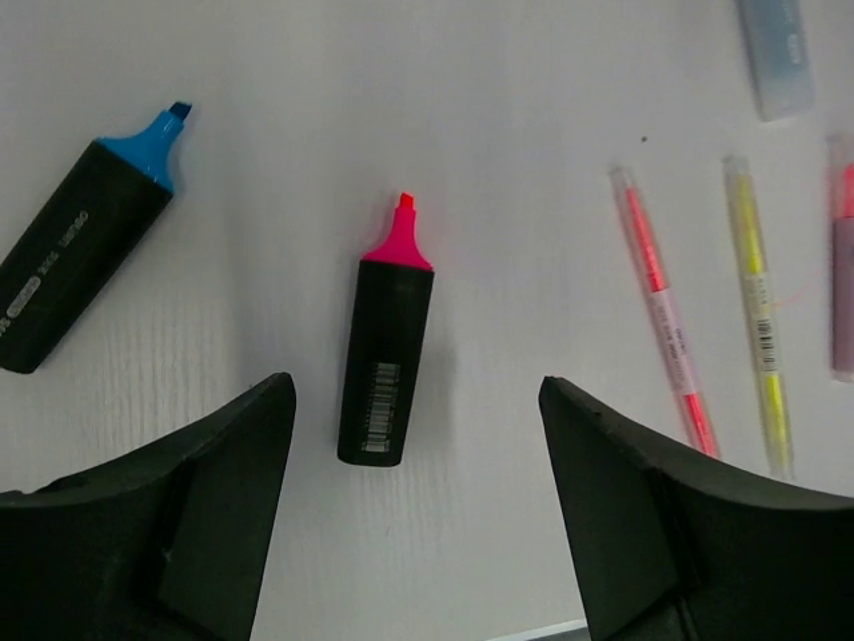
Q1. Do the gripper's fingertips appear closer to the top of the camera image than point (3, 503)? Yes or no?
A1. Yes.

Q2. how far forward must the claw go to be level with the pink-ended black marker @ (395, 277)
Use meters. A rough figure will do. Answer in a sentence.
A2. In the pointing direction, the distance still to close between the jaws and the pink-ended black marker @ (395, 277) is 0.05 meters.

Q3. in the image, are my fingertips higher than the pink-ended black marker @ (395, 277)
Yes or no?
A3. No.

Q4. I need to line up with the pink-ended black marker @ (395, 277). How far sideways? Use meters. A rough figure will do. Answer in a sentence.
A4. Measured left/right from the fingertips, the pink-ended black marker @ (395, 277) sits 0.01 meters left.

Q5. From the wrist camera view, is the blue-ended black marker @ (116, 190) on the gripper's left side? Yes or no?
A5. Yes

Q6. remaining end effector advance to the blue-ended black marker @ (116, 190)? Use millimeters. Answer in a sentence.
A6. The forward distance from the fingertips along the gripper's pointing direction to the blue-ended black marker @ (116, 190) is 51 millimeters.

